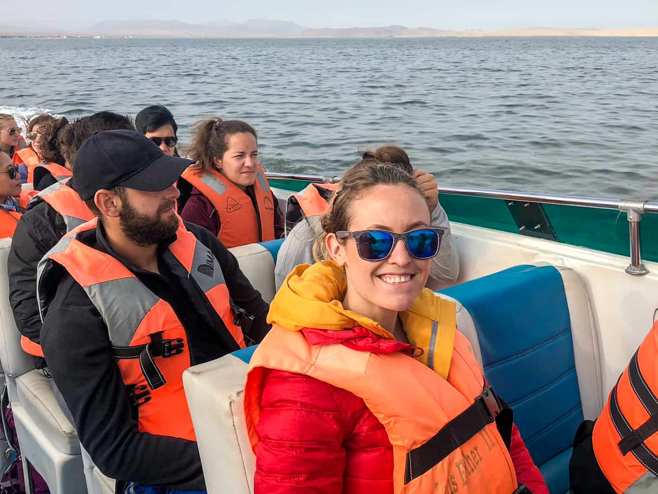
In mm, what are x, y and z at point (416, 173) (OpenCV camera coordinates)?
(303, -253, 2113)

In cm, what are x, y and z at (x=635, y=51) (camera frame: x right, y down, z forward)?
(1745, -1113, 3495)

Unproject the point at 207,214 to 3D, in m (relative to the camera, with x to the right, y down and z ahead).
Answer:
(-0.57, -0.15, 2.84)

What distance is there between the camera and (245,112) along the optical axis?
13.1m

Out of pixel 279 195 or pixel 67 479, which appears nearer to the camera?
pixel 67 479

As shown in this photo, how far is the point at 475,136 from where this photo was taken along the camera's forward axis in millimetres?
8331

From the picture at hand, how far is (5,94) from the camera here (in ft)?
51.6

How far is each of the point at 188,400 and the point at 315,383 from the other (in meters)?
0.34

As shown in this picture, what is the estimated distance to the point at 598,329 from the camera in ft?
6.32

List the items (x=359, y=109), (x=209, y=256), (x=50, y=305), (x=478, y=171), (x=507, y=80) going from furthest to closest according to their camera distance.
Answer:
(x=507, y=80) > (x=359, y=109) > (x=478, y=171) > (x=209, y=256) > (x=50, y=305)

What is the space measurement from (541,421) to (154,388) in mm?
1081

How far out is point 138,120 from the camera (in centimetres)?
327

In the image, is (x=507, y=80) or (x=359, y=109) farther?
(x=507, y=80)

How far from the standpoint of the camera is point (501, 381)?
166cm

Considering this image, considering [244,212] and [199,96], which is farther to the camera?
[199,96]

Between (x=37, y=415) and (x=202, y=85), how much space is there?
18.1 meters

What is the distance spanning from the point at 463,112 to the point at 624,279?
372 inches

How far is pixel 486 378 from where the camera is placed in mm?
1628

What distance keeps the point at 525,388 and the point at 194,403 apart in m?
0.97

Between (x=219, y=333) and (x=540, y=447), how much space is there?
3.19 ft

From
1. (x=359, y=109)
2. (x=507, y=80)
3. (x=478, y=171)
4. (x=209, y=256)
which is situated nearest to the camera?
(x=209, y=256)

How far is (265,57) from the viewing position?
37.1 metres

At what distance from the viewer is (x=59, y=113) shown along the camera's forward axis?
1293 centimetres
